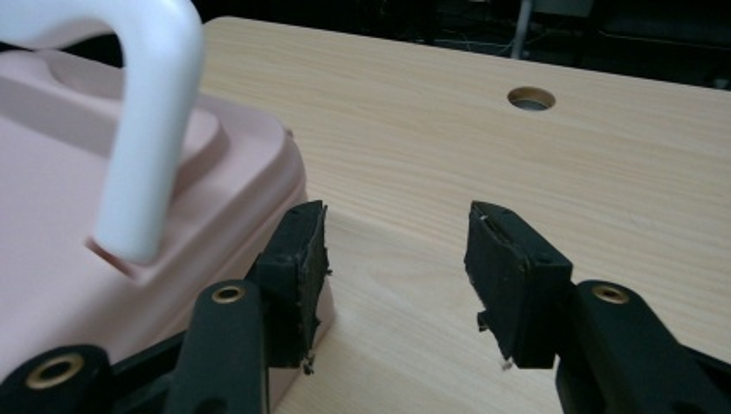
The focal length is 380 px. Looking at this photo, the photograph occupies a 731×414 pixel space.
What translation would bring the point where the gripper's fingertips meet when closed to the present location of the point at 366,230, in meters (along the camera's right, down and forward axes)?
(-0.008, 0.012, 0.187)

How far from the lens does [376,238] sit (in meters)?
0.293

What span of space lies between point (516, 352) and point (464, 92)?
39.5cm

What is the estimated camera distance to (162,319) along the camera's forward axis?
0.389ft

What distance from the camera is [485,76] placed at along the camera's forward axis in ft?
1.468

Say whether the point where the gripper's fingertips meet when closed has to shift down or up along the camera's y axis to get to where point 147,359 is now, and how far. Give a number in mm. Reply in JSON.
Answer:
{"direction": "down", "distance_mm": 19}

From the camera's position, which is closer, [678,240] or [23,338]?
[23,338]

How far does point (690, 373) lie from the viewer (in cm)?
5.0

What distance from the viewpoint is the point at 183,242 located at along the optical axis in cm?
11.8

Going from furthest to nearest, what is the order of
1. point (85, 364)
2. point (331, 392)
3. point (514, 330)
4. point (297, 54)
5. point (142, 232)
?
point (297, 54) > point (331, 392) > point (142, 232) > point (514, 330) > point (85, 364)

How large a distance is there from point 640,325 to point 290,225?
0.068m

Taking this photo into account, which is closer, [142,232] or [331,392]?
[142,232]

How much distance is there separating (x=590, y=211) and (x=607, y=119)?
13.6 cm

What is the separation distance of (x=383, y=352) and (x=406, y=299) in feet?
0.131

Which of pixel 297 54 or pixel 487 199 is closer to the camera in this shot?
pixel 487 199

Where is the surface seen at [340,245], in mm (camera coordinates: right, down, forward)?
(-19, 31, 291)

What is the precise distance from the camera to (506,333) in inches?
3.08

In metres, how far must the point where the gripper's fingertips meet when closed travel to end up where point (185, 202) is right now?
0.071

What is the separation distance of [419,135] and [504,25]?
1.837 metres

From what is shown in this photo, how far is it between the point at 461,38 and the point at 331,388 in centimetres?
198.5

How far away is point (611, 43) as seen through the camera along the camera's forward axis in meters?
1.003

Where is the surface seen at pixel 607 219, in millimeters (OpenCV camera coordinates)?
(188, 10, 288)

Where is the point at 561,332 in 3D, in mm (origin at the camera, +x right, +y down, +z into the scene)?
(39, 25, 73)

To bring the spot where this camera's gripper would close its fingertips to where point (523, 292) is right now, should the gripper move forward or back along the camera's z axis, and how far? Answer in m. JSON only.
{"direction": "back", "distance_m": 0.041}

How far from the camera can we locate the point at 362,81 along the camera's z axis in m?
0.458

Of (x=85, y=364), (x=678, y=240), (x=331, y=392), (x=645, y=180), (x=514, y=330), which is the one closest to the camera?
(x=85, y=364)

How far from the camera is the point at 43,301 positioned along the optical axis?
4.06 inches
